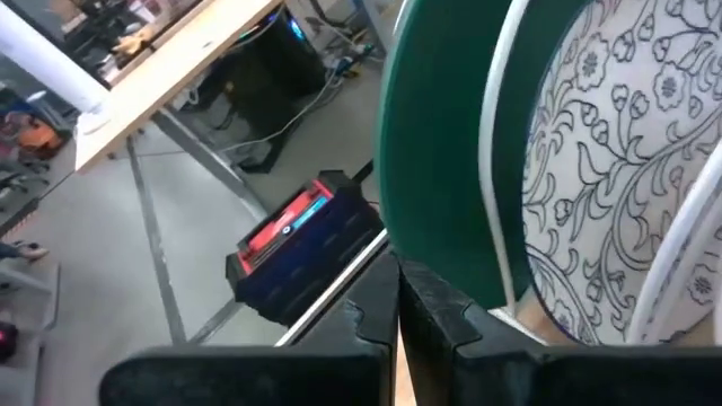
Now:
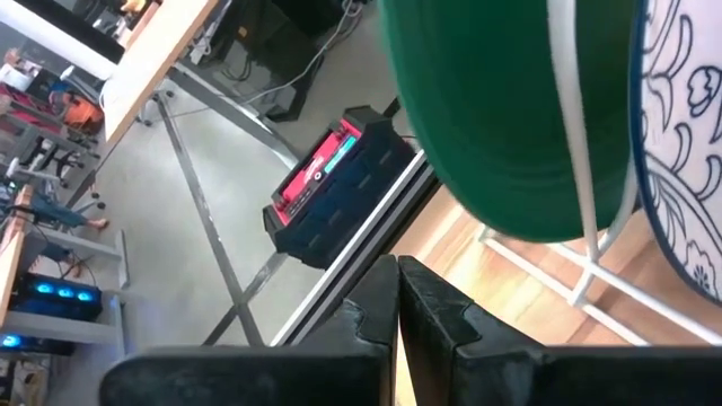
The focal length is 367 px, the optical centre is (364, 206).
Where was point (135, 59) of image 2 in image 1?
[121, 96]
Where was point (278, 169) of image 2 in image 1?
[243, 219]
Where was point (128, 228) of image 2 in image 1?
[66, 262]
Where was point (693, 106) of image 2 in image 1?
[558, 220]
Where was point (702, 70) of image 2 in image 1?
[561, 201]
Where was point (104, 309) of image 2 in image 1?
[18, 351]
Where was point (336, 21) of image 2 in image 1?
[318, 89]
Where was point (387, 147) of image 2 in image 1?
[354, 210]
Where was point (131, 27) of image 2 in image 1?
[120, 66]
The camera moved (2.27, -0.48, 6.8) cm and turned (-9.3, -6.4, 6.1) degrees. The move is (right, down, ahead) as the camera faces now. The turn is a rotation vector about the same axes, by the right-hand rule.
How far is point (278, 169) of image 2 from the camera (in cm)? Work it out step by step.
Same point in image 1: (243, 219)
Lens distortion: small
Without the rotation = (243, 219) rotated by (9.3, 6.4, -6.1) degrees = (285, 170)
Shift in x = 285 - 278 = 7 px, too small to triangulate
Depth by eye ≈ 200.5 cm
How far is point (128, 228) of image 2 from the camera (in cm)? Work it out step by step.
Same point in image 1: (66, 262)
Lens distortion: small
Without the rotation = (66, 262) rotated by (9.3, 6.4, -6.1) degrees = (136, 226)
Shift in x = 136 - 128 = 8 px, too small to triangulate
Depth by eye ≈ 305.8 cm
